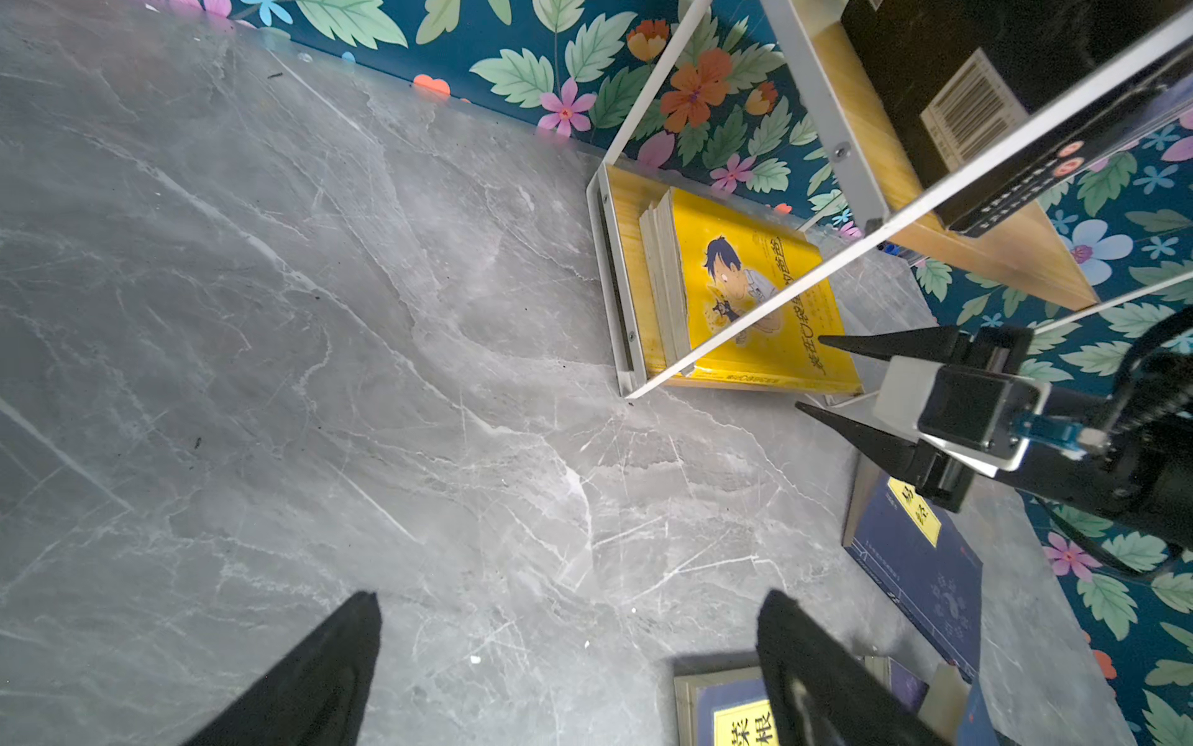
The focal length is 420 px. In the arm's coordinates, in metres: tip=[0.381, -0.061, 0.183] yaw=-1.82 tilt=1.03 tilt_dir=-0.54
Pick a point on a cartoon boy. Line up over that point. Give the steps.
Cartoon boy: pixel (739, 283)
Spot straight below the gripper: (433, 622)
Error right in the picture ~ 0.202 m
Error up in the picture ~ 0.234 m
Picture right, in the arm's axes = (cos(yaw), sin(yaw)) = (cos(-1.82), sin(-1.82)) = (-0.247, -0.969)
Picture up, in the arm's axes = (-sin(yaw), cos(yaw)) = (0.969, -0.247)
Move = error right * picture right + error up * picture up = 0.202 * (-0.247, -0.969) + 0.234 * (0.969, -0.247) = (0.177, -0.254) m
New position = tip + move = (0.381, -0.061) + (0.177, -0.254) = (0.558, -0.315) m
Distance to move = sqrt(0.177**2 + (-0.254)**2) = 0.310 m
Lined up before moving (within 0.02 m)? 0.310 >= 0.02, so no
